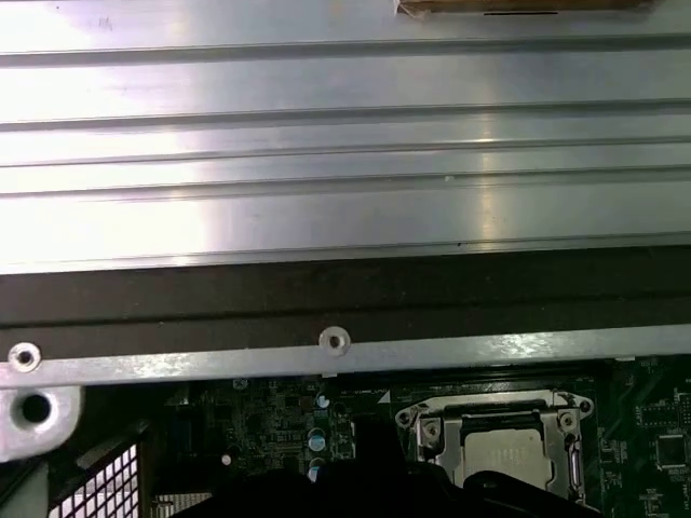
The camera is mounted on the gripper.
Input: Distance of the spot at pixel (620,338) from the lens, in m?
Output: 0.072
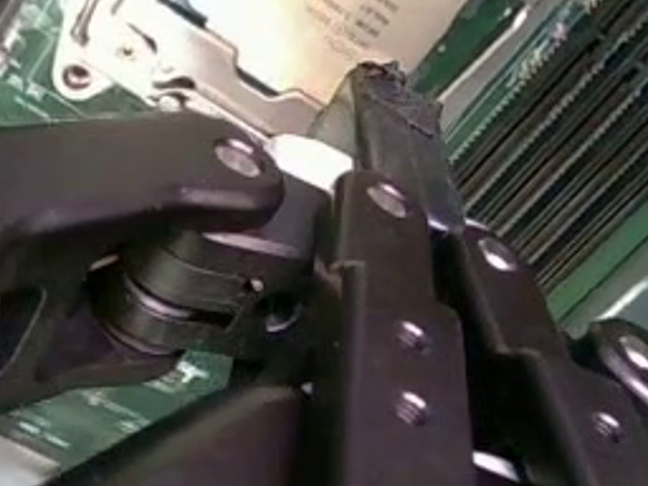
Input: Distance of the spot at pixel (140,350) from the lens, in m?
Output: 0.112
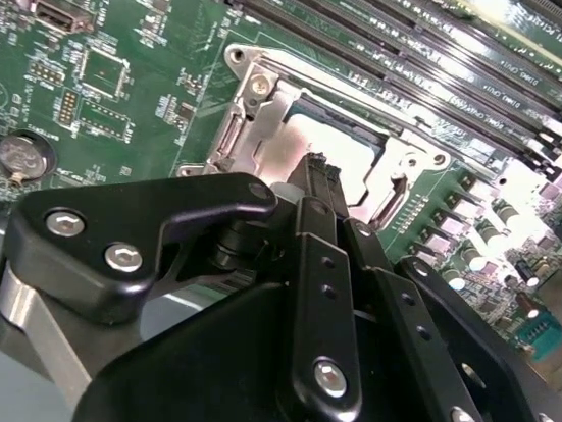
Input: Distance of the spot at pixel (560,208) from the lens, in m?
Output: 0.183
